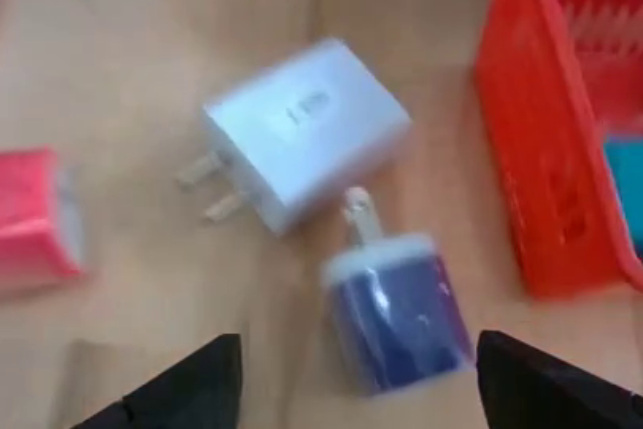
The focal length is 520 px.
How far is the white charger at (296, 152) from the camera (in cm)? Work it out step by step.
Physical size ~ 3.8 cm
Endpoints: (250, 81), (327, 199)
Apparent size = sqrt((327 - 250)**2 + (199 - 81)**2) = 141 px
Distance from the camera = focal length * physical size / apparent size = 520 * 3.8 / 141 = 14.0 cm
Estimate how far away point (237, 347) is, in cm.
10.1
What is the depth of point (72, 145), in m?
0.15
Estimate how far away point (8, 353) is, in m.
0.13
